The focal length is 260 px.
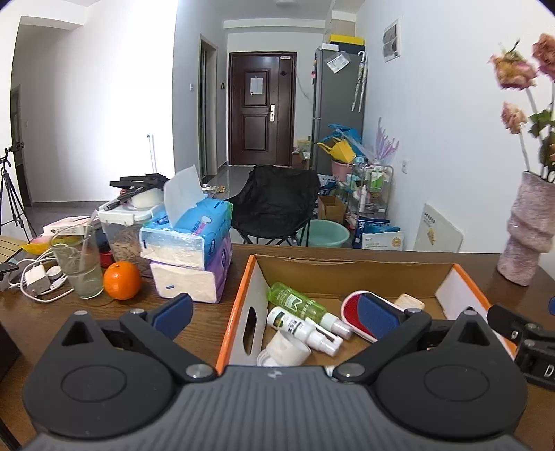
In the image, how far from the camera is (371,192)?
6.051ft

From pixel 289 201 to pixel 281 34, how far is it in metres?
3.674

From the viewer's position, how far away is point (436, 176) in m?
1.220

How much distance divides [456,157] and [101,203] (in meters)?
3.460

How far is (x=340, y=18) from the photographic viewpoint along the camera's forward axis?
2.514m

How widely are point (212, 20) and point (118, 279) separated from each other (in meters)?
4.050

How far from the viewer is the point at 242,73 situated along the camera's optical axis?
12.748 feet

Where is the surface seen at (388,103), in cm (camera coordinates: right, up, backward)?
(95.3, 109.1, -186.8)

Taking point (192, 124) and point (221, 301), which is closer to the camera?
point (221, 301)

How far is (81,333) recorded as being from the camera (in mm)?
72

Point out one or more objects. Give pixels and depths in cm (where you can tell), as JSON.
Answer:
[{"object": "white cap", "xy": [286, 350], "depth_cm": 25.1}, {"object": "white spray bottle", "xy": [302, 328], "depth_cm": 29.4}, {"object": "green spray bottle", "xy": [300, 304], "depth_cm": 33.0}, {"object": "glass", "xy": [78, 260]}, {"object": "red lint brush", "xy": [350, 305], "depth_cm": 32.2}]

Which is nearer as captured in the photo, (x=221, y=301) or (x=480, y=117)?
(x=221, y=301)

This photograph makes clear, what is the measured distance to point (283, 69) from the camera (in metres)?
3.826

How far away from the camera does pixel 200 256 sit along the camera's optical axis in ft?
1.069

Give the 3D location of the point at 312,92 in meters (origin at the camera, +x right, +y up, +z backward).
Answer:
(0.614, 2.377, -3.948)

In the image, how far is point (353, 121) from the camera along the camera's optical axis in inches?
103.77

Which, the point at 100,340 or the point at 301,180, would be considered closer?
the point at 100,340

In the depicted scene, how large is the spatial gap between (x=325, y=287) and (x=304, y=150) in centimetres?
403.5
